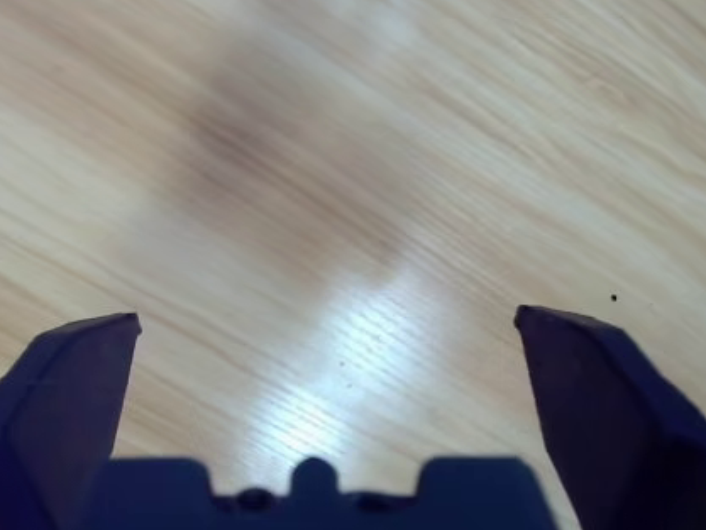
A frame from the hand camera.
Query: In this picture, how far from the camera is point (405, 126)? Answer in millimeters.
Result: Maybe 234 millimeters.
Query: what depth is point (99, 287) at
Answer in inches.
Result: Close to 8.9 inches.
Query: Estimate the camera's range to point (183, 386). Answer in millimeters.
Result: Around 233 millimeters.
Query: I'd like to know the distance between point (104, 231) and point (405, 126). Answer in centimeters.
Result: Just about 14.2 centimeters.
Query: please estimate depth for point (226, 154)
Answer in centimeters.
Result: The depth is 22.8 centimeters.
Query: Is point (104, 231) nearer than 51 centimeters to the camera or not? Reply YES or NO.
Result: YES
